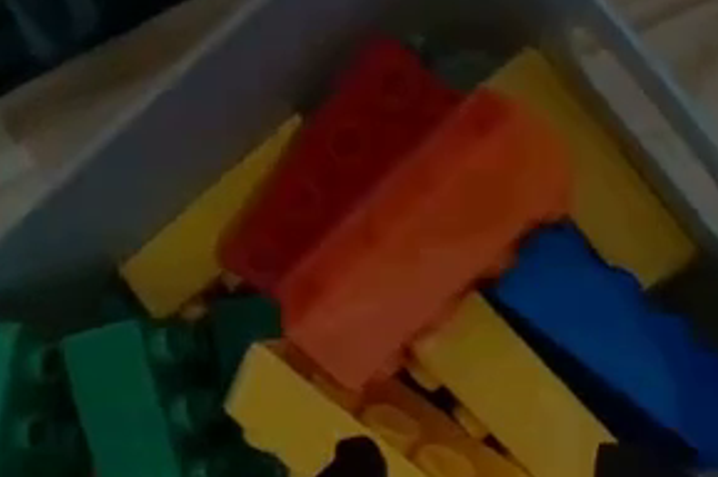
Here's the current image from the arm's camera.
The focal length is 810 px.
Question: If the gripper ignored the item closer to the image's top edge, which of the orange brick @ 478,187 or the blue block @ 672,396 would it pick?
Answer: the blue block

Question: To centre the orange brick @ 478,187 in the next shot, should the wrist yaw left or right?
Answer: right

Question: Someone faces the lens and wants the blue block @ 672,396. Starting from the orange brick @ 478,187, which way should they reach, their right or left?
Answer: left

